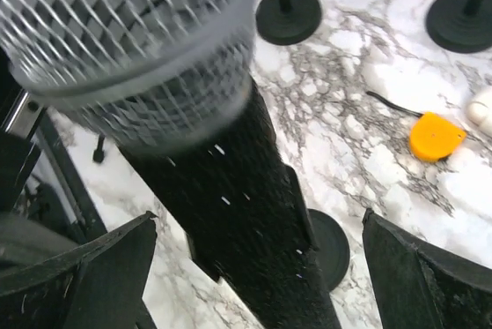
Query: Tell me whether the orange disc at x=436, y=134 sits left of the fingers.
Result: No.
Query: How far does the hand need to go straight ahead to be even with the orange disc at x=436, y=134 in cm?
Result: Roughly 23.4 centimetres.
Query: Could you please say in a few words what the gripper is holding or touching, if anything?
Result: Nothing, as far as can be seen
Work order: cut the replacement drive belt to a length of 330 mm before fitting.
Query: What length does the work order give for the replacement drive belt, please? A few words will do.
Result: 330 mm
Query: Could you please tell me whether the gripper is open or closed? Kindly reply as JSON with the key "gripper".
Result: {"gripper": "open"}
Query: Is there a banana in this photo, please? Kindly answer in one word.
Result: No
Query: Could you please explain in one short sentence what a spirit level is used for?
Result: A spirit level is used to check whether a surface is horizontal or vertical.
